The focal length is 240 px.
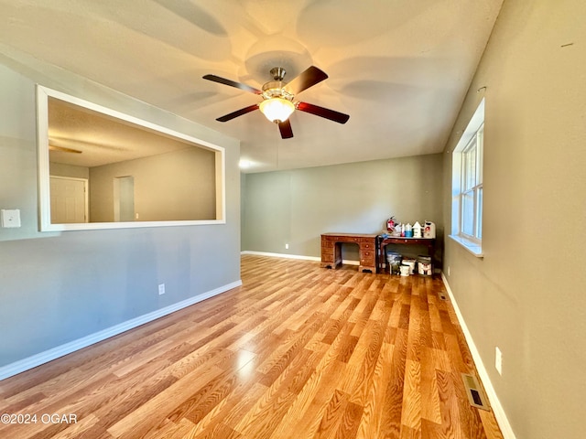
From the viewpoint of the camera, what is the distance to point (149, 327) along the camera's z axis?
2436mm

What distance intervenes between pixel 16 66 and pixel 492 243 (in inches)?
139

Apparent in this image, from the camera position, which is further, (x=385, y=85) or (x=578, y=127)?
(x=385, y=85)

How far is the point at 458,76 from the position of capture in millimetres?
2020

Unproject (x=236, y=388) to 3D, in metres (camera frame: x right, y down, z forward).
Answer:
(-0.37, 1.12, 1.57)

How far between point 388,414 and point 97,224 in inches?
108

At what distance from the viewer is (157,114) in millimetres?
2658

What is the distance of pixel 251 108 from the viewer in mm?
2000

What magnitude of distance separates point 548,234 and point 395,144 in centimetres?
353

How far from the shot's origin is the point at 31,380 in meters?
1.67

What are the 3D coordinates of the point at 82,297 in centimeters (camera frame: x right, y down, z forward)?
(-187, 70, 211)

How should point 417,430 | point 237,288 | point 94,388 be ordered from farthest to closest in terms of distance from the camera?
1. point 237,288
2. point 94,388
3. point 417,430

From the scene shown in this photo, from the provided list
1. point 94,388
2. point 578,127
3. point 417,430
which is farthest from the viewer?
point 94,388

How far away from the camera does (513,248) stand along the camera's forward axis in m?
1.16

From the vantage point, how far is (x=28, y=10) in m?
1.40

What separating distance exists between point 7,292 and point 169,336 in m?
1.20

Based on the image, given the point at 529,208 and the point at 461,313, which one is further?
the point at 461,313

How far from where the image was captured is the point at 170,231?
9.37 ft

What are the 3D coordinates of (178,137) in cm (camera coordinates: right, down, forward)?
(-141, -100, 290)

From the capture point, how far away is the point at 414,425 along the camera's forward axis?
4.17 ft

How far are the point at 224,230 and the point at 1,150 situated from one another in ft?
7.39

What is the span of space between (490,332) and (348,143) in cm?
317

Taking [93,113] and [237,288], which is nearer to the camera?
[93,113]
